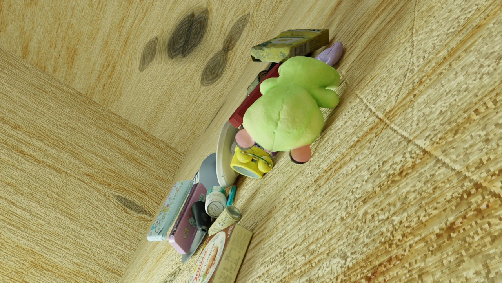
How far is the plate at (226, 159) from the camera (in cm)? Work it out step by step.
Edges: (226, 121), (227, 187)
Physical span across the view ≈ 17.7 cm
Span in pixels = √((227 − 226)² + (187 − 121)²) = 66 px
Focal length ≈ 360 px
Distance from the camera = focal length × physical span ÷ span in pixels = 360 × 17.7 ÷ 66 = 96.5 cm
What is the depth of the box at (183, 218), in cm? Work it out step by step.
Edges: (201, 182), (174, 248)
Physical span across the view ≈ 20.2 cm
Span in pixels = √((201 − 174)² + (248 − 182)²) = 71 px
Distance from the camera = focal length × physical span ÷ span in pixels = 360 × 20.2 ÷ 71 = 102.4 cm
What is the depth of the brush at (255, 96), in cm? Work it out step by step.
Edges: (281, 64), (232, 125)
Physical span across the view ≈ 17.5 cm
Span in pixels = √((281 − 232)² + (125 − 64)²) = 78 px
Distance from the camera = focal length × physical span ÷ span in pixels = 360 × 17.5 ÷ 78 = 80.8 cm
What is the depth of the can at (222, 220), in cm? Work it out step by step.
Edges: (208, 231), (241, 213)
Physical span across the view ≈ 8.1 cm
Span in pixels = √((241 − 208)² + (231 − 213)²) = 38 px
Distance from the camera = focal length × physical span ÷ span in pixels = 360 × 8.1 ÷ 38 = 76.7 cm
